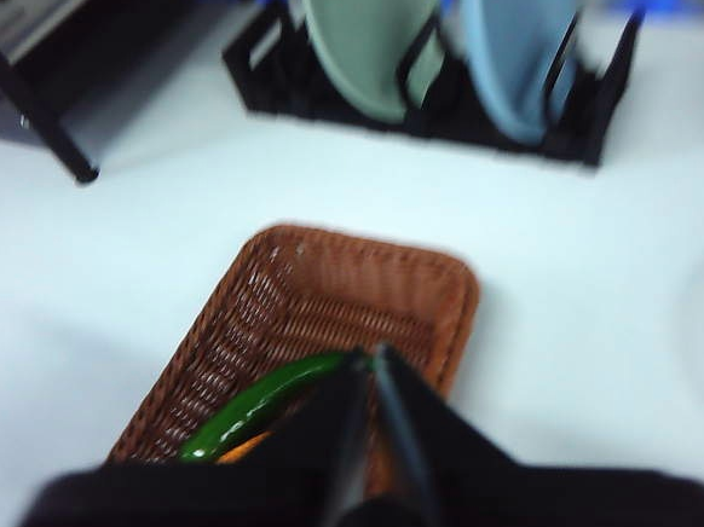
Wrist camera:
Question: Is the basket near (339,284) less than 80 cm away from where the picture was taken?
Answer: yes

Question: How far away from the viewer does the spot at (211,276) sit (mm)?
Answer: about 519 mm

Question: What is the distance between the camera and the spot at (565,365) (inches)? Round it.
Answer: about 16 in

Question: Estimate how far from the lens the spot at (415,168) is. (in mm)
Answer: about 554 mm

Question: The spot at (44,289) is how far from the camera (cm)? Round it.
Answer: about 56 cm

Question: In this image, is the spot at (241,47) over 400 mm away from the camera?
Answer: yes

